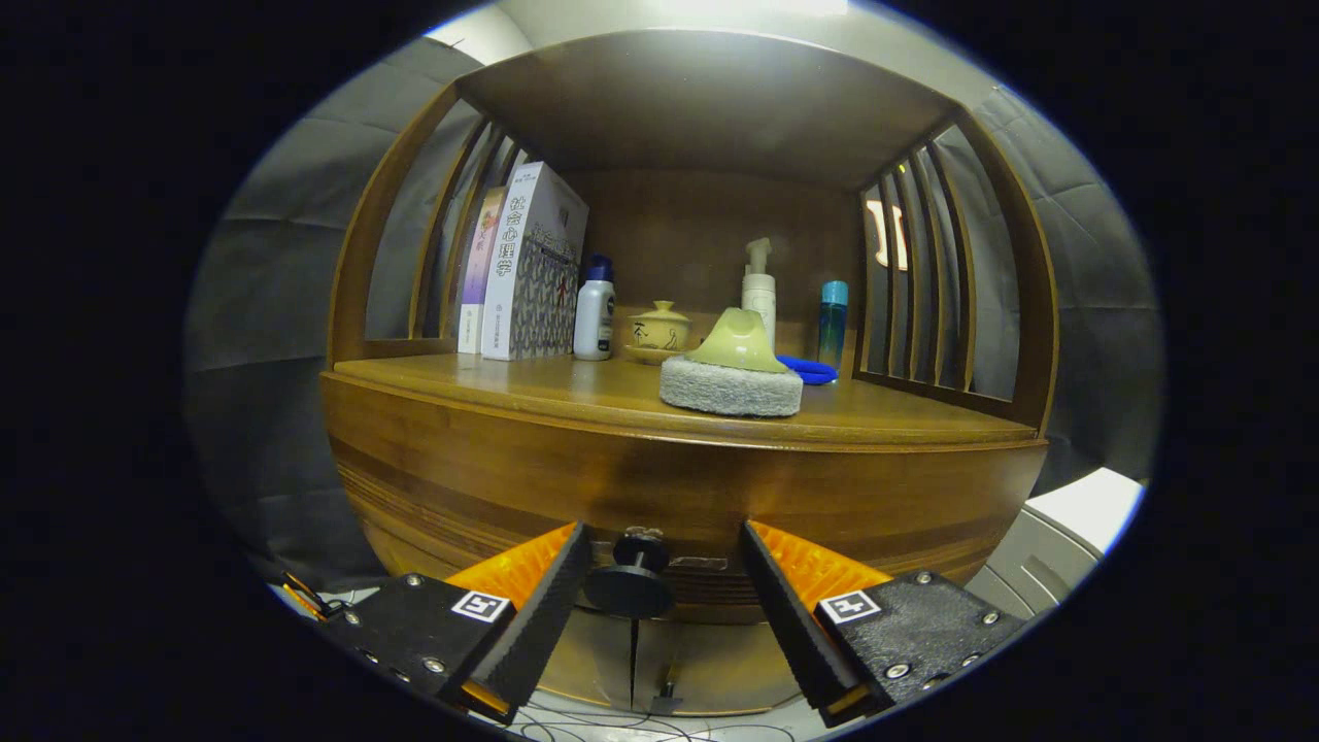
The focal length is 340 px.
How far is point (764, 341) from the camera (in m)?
0.167
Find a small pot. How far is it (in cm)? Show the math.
Pixel: (656, 328)
Endpoints: (629, 326), (689, 326)
Size in pixels = 689 - 629 = 60 px
Actual size ≈ 6.8 cm
Depth = focal length * actual size / size in pixels = 340 * 6.8 / 60 = 38.5 cm
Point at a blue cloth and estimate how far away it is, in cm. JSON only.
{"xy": [817, 374], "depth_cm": 31.7}
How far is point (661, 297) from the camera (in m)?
0.478
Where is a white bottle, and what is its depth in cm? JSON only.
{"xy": [593, 333], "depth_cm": 35.9}
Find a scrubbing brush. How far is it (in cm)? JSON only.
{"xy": [725, 379], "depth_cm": 15.3}
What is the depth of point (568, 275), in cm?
40.5
